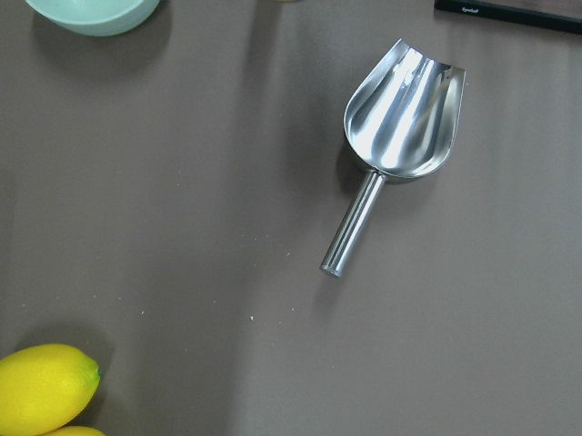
Estimate the camera's range to the surface at (109, 262). [millimetres] Leave out the unit. 379
From the surface at (16, 39), how far is the surface at (396, 314)? [millimetres] Leave out the unit. 446
the depth at the surface at (16, 39)? [millimetres] Leave out the unit. 407
From this vantage point, how far off is the surface at (160, 55)? [millimetres] Leave out the unit. 407
Determine the distance from the surface at (433, 125) to the surface at (160, 55). [millimetres] Leave out the unit. 266
